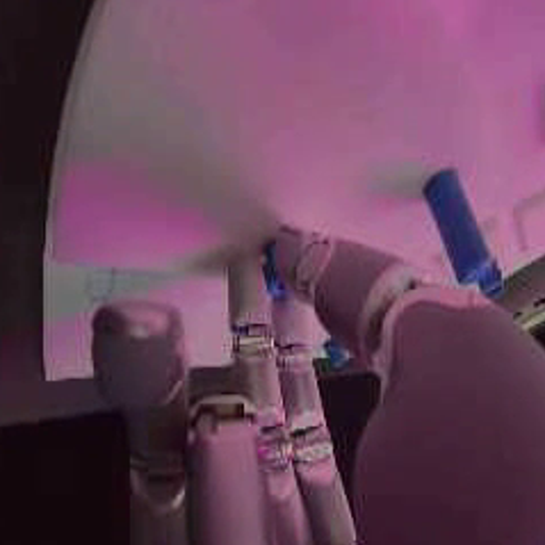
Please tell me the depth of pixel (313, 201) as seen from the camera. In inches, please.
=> 5.0 in.
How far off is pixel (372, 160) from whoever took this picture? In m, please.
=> 0.116 m.
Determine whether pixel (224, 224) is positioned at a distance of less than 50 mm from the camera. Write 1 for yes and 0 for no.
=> 0
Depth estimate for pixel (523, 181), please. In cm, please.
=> 14.2 cm.
